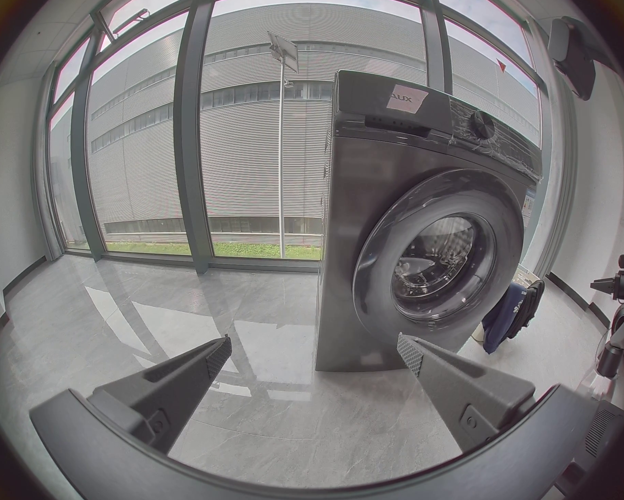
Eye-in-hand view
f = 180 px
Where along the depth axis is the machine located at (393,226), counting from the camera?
roughly 30.0 cm
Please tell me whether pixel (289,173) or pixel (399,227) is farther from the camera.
pixel (289,173)
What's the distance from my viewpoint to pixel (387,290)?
roughly 37.1 cm
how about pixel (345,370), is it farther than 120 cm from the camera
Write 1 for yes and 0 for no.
0
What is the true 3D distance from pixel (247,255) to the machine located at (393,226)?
roughly 113.4 cm
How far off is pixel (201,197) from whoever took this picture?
roughly 103.5 cm
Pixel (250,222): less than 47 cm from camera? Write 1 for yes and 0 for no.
0
